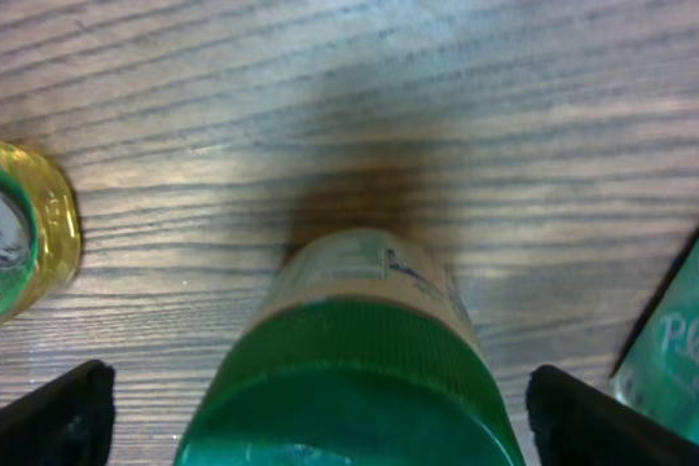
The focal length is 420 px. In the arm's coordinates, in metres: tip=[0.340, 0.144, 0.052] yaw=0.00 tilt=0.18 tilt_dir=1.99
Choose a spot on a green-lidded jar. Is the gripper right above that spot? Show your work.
Green-lidded jar: at (354, 383)
Going straight down, the gripper lands at: (344, 284)
Error right in the picture ≈ 0.006 m
Error up in the picture ≈ 0.017 m, after correcting for the viewing angle (in raw pixels, the point is below the landing spot)
Picture right, in the arm's axes = (cos(yaw), sin(yaw)) = (cos(0.00), sin(0.00)) = (1.000, 0.000)
Picture up, in the arm's axes = (-sin(yaw), cos(yaw)) = (0.000, 1.000)
Move = error right × picture right + error up × picture up = 0.006 × (1.000, 0.000) + 0.017 × (0.000, 1.000) = (0.006, 0.017) m
Goal = tip + move = (0.340, 0.144) + (0.006, 0.017) = (0.346, 0.161) m
Distance to move = √(0.006² + 0.017²) = 0.018 m
Lined up (within 0.02 m)? 0.018 < 0.02, so yes
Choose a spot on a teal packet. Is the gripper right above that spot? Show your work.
Teal packet: at (681, 376)
Going straight down, the gripper lands at: (344, 284)
Error right in the picture ≈ 0.100 m
Error up in the picture ≈ -0.014 m
Picture right, in the arm's axes = (cos(yaw), sin(yaw)) = (cos(0.00), sin(0.00)) = (1.000, 0.000)
Picture up, in the arm's axes = (-sin(yaw), cos(yaw)) = (0.000, 1.000)
Move = error right × picture right + error up × picture up = 0.100 × (1.000, 0.000) + (-0.014) × (0.000, 1.000) = (0.100, -0.014) m
Goal = tip + move = (0.340, 0.144) + (0.100, -0.014) = (0.440, 0.130) m
Distance to move = √(0.100² + (-0.014)²) = 0.101 m
Lined up (within 0.02 m)? 0.101 ≥ 0.02, so no
